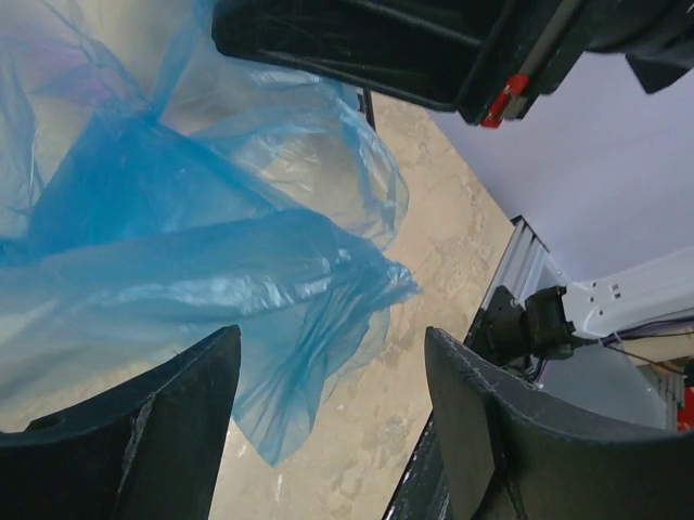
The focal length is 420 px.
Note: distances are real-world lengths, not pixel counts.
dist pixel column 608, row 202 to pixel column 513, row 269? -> Between pixel column 608, row 202 and pixel column 513, row 269, the distance is 19.8 cm.
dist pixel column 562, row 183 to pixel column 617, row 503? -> Between pixel column 562, row 183 and pixel column 617, row 503, the distance is 79.3 cm.
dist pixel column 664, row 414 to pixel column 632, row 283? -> Between pixel column 664, row 414 and pixel column 632, row 283, the distance is 64.1 cm.
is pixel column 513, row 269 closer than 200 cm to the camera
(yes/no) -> yes
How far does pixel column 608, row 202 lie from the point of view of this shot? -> Pixel column 608, row 202 is at a depth of 72.6 cm.
